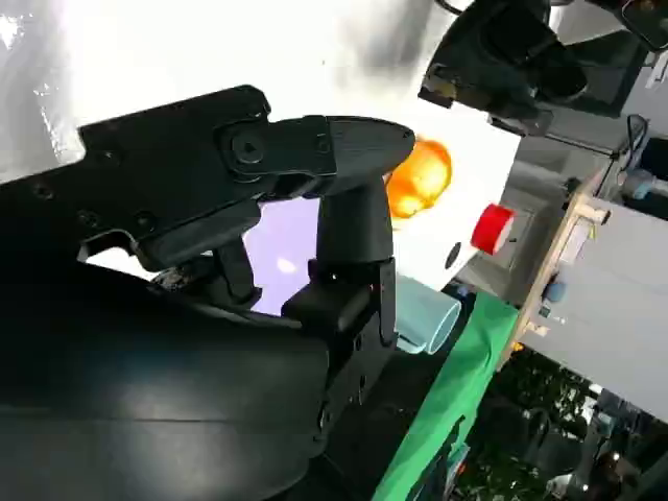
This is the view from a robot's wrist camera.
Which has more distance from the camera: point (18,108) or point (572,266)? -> point (572,266)
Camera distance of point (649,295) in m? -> 2.12
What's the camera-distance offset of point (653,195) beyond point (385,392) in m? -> 1.31
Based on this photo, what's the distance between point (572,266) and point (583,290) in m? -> 0.16
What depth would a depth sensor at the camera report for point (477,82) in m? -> 0.28
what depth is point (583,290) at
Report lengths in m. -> 2.28
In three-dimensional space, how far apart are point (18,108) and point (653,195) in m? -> 2.84
